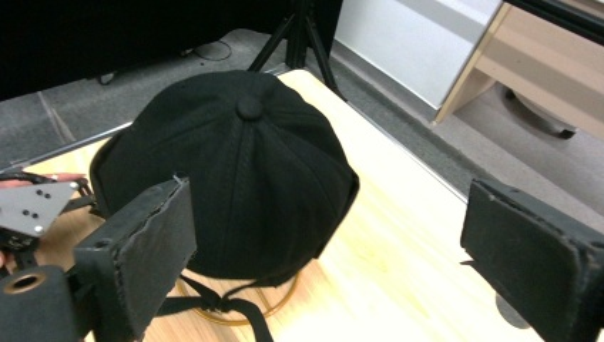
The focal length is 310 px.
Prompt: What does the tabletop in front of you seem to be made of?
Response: It seems to be made of light-coloured wood or a wood-look laminate.

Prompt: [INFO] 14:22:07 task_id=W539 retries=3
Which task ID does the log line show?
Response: W539

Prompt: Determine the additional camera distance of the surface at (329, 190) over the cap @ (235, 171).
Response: Around 38 mm

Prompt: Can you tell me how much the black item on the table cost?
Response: No, I can't tell its price from a photo.

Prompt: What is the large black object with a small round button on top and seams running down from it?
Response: It's a cap.

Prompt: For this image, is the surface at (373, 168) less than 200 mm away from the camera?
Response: No

